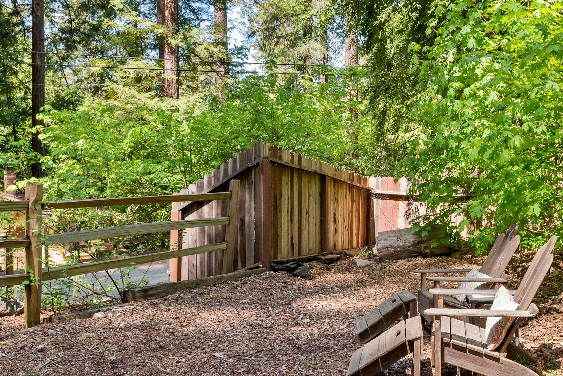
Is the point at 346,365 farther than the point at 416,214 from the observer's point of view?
No

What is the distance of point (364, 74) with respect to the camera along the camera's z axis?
12.1m

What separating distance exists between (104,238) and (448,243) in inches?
193

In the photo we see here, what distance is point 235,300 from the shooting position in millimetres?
5803

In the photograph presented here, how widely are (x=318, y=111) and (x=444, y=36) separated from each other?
6.21 metres

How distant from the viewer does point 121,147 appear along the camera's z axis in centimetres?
988

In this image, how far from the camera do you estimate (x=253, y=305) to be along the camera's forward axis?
5.63 m

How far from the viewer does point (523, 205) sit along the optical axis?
14.4ft

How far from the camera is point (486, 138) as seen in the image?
12.5 feet

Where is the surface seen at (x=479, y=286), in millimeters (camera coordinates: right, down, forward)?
(1763, 878, 4275)

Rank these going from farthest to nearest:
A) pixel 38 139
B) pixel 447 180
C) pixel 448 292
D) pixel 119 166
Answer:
pixel 38 139 → pixel 119 166 → pixel 447 180 → pixel 448 292

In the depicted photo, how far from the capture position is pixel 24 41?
21.2 m

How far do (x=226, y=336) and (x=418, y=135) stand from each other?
498 centimetres

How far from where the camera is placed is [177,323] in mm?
4971

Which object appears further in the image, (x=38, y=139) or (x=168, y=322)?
(x=38, y=139)

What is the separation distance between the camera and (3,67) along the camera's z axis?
1789 centimetres

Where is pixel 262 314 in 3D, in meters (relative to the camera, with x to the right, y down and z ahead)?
(-0.18, 1.33, 5.34)

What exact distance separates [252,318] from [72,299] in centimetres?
193

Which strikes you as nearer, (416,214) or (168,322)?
(168,322)

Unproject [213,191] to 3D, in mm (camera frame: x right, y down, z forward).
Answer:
(-918, 46, 7127)

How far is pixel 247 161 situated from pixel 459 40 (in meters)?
3.31

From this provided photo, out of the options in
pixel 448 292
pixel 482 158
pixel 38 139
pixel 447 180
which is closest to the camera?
pixel 448 292

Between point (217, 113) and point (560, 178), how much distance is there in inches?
308
